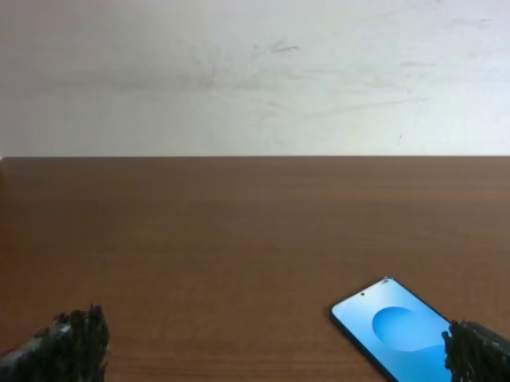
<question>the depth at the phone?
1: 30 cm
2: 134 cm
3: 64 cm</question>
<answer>1</answer>
